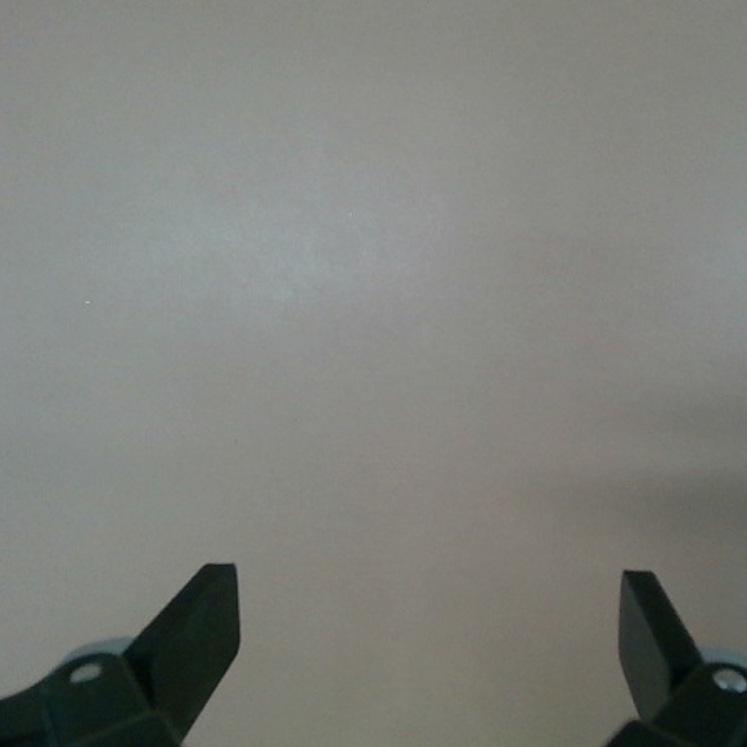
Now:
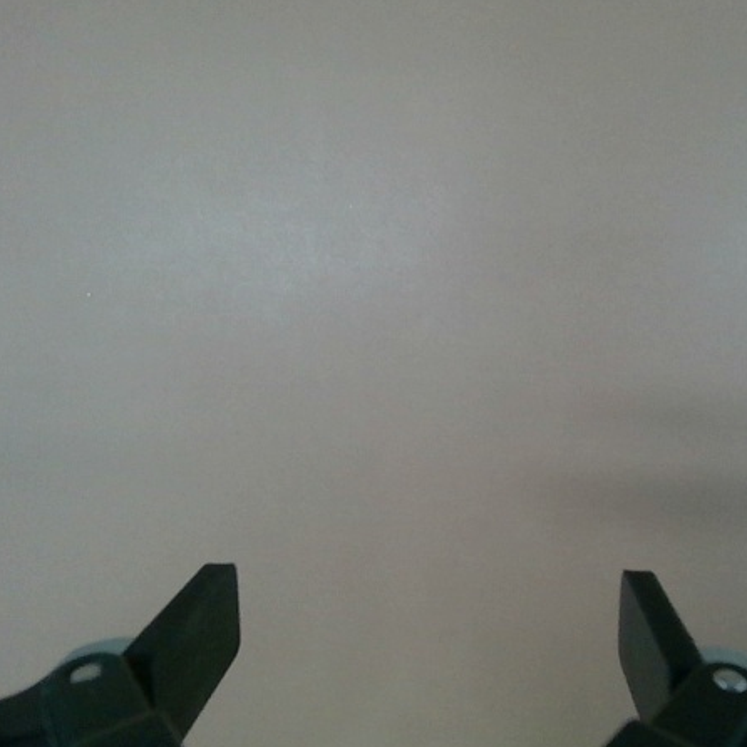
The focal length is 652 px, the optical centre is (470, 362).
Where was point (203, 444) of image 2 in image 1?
[202, 452]
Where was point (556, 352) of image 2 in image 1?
[556, 360]
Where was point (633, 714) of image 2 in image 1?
on the gripper
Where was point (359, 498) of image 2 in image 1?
[358, 506]
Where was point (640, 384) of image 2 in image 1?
[640, 392]
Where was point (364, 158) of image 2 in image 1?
[363, 166]
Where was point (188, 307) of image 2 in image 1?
[187, 315]
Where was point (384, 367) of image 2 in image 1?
[383, 375]
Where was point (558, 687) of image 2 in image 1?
[558, 696]
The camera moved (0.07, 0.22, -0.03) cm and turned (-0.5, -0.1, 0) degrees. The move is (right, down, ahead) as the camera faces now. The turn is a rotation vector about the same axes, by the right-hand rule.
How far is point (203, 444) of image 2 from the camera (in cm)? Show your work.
Match in image 1: (202, 452)
Lens distortion: small
With the camera's turn undone = (202, 452) rotated by (0.5, 0.1, 0) degrees = (204, 446)
Shift in y = 446 - 444 = 2 px, too small to triangulate
Depth ≈ 66.5 cm
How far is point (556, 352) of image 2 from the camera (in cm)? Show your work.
Match in image 1: (556, 360)
Lens distortion: small
With the camera's turn undone = (556, 360) rotated by (0.5, 0.1, 0) degrees = (557, 354)
Shift in y = 354 - 352 = 2 px, too small to triangulate
Depth ≈ 64.2 cm
